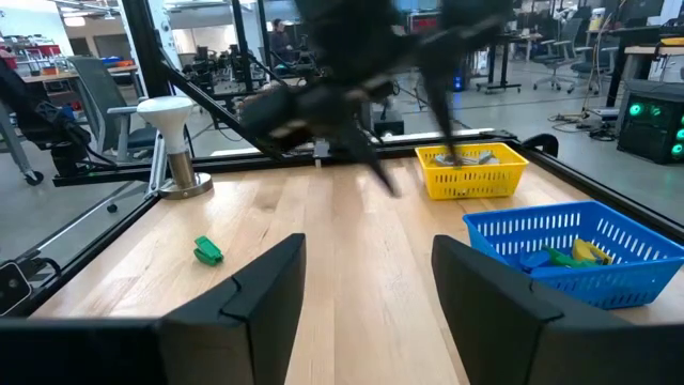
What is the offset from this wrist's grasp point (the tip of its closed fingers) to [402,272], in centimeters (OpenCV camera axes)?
(6.0, 7.2, 29.4)

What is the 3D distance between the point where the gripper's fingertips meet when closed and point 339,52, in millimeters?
159

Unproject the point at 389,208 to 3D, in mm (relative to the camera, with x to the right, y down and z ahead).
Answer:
(76, 23, 552)

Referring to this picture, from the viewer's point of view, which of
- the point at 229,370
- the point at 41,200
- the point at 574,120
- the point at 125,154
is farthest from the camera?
the point at 574,120

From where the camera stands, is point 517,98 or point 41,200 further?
point 517,98

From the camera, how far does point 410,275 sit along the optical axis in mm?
395

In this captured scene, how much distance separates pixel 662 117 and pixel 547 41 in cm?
183.4

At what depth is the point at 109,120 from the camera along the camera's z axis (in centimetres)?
188.4

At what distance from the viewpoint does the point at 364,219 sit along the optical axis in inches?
20.69

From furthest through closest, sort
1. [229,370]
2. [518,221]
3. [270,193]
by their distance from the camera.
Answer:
[270,193]
[518,221]
[229,370]

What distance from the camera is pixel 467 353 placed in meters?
0.08

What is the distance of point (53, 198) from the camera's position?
8.537 ft

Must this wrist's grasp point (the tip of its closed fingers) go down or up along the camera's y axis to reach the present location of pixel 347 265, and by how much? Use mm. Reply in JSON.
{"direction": "down", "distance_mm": 69}

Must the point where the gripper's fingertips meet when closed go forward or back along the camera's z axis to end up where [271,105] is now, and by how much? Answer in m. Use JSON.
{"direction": "forward", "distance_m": 0.127}

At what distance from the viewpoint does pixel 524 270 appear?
365mm

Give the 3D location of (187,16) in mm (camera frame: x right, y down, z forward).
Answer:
(-1388, -1593, 3090)

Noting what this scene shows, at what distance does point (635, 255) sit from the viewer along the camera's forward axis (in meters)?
0.34

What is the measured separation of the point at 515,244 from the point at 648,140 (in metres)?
3.08

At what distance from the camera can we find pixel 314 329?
0.33 m

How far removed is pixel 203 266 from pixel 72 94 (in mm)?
3473

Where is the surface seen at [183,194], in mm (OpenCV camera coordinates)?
(-295, 1, 642)

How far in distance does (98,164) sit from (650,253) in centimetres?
92.9

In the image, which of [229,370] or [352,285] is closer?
[229,370]

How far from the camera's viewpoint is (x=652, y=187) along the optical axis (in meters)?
2.18

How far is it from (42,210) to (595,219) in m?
3.13

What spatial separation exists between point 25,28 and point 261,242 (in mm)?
4214

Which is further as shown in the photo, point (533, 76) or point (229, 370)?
point (533, 76)
